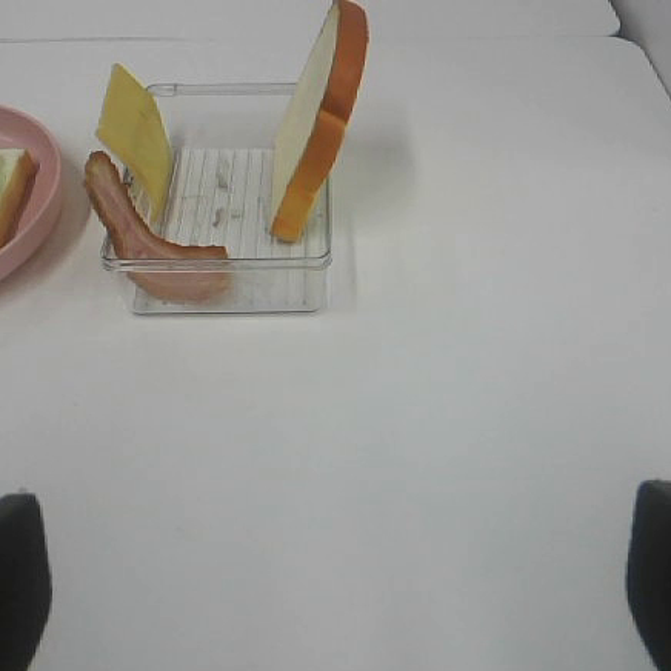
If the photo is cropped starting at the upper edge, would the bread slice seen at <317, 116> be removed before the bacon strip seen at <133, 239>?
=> Yes
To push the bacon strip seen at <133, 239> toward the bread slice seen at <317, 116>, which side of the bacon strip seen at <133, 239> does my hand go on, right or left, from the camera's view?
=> Left
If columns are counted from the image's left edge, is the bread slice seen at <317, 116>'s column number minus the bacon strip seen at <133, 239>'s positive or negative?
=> Positive
